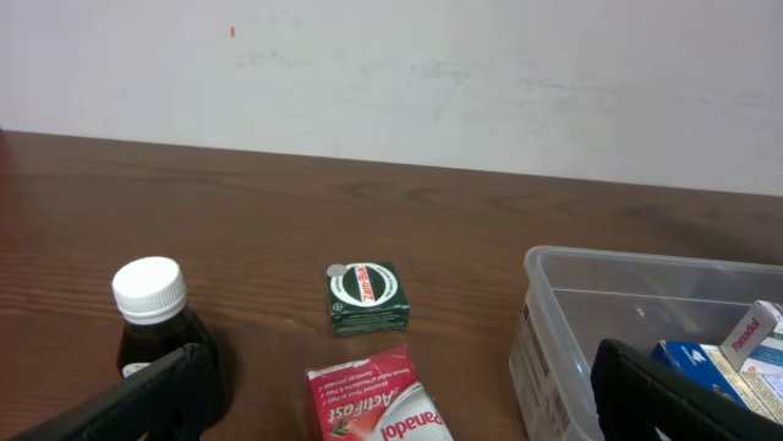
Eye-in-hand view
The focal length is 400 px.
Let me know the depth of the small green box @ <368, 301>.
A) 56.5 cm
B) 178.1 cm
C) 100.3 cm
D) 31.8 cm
D
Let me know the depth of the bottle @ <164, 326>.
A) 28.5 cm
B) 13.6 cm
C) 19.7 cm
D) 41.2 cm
C
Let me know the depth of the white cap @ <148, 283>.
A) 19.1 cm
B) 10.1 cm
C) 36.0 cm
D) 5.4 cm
A
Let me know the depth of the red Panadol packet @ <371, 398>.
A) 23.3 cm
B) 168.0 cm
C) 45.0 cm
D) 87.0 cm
A
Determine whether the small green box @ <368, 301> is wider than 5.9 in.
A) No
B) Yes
A
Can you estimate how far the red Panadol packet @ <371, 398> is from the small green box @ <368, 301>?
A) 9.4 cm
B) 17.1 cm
A
